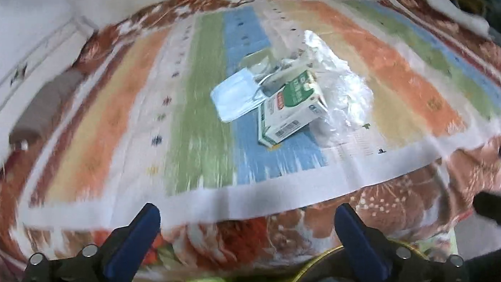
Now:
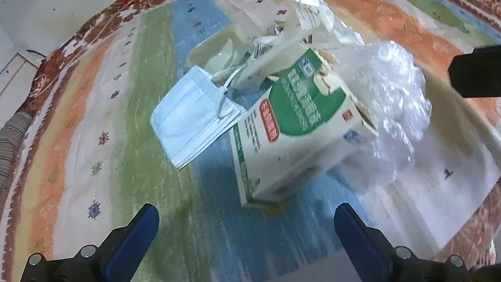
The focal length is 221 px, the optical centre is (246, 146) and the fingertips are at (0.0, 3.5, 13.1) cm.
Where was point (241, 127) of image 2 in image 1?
[265, 104]
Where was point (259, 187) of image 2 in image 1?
[268, 130]
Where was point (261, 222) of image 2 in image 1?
[265, 152]
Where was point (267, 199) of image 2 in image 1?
[271, 137]
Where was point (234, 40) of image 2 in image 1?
[270, 57]
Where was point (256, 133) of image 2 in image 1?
[272, 107]
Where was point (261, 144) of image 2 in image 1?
[274, 111]
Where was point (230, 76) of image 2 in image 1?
[263, 78]
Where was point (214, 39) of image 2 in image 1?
[257, 53]
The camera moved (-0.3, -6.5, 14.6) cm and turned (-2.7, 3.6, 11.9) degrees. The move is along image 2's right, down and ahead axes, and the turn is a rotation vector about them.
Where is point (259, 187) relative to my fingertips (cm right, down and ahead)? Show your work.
In image 1: (268, 130)
Lens distortion: small
Corrected for the turn = (268, 130) rotated by (2.7, -3.6, -11.9) degrees = (249, 117)
Parallax in y = 117 - 187 = -70 px
Pixels from centre = 117 - 146 = -29 px
Depth = (focal length * move down - pixels from centre * move ahead) / parallax = (221 * (-6.5) - (-29) * 14.6) / (-70) = (-1436.5 - (-423.4)) / (-70) = -1013.1 / (-70) = 14.5 cm
Right of the camera = (x - centre x) * depth / focal length = (259 - 246) * 14.5 / 221 = 0.9 cm
Down from the camera = (y - centre y) * depth / focal length = (187 - 146) * 14.5 / 221 = 2.7 cm
Offset = (right, down, depth) - fingertips = (0.9, 2.7, 14.5) - (0.0, 3.5, 13.1) = (0.9, -0.8, 1.4) cm
Would closing now pinch that exact spot? no
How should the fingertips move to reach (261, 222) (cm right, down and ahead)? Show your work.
In image 1: (265, 152)
Lens distortion: small
Corrected for the turn = (265, 152) rotated by (2.7, -3.6, -11.9) degrees = (251, 139)
Parallax in y = 139 - 222 = -83 px
Pixels from centre = 139 - 146 = -7 px
Depth = (focal length * move down - pixels from centre * move ahead) / parallax = (221 * (-6.5) - (-7) * 14.6) / (-83) = (-1436.5 - (-102.2)) / (-83) = -1334.3 / (-83) = 16.1 cm
Right of the camera ≈ 1.1 cm
Down from the camera ≈ 5.8 cm
Offset = (right, down, depth) - fingertips = (1.1, 5.8, 16.1) - (0.0, 3.5, 13.1) = (1.1, 2.3, 3.0) cm
Would closing now pinch that exact spot? no
